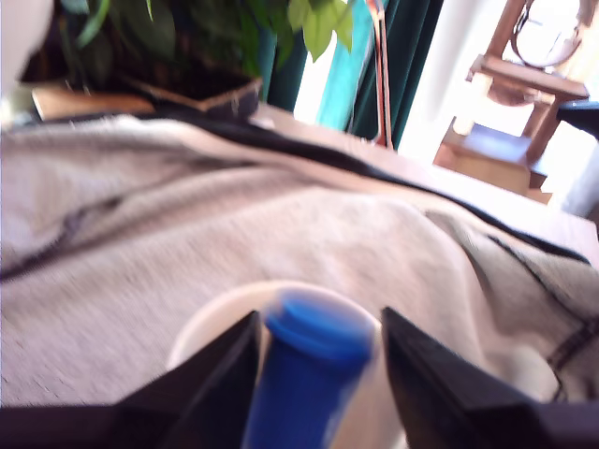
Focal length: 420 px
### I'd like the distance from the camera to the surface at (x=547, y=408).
5.6 centimetres

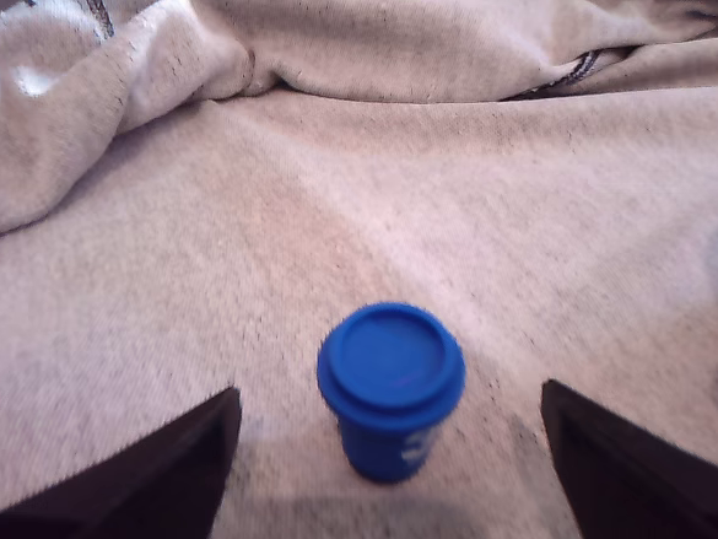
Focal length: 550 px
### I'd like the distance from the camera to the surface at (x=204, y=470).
11.1 centimetres

